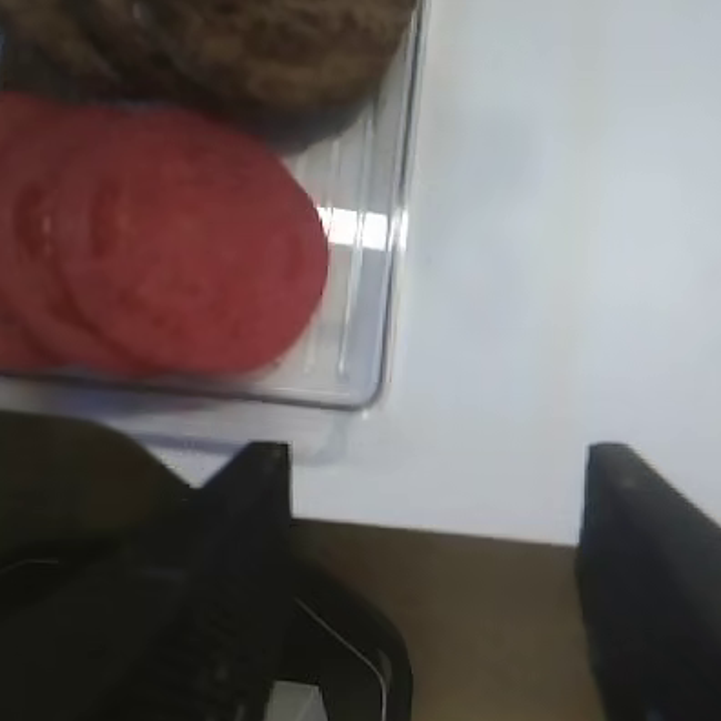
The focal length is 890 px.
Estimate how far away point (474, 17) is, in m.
0.31
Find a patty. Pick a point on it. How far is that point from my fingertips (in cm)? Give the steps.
Where the fingertips would meet: at (438, 507), depth ~ 12.2 cm
Patty: at (284, 11), depth ~ 26.7 cm
Ahead = object depth - fingertip depth = 26.7 - 12.2 = 14.5 cm
Right of the fingertips ~ -4.7 cm
Down from the fingertips ~ -11.9 cm
Total distance = sqrt(ahead**2 + right**2 + down**2) = sqrt(14.5**2 + (-4.7)**2 + (-11.9)**2) = 19.3 cm
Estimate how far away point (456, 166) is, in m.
0.30
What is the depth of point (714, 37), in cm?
30.8
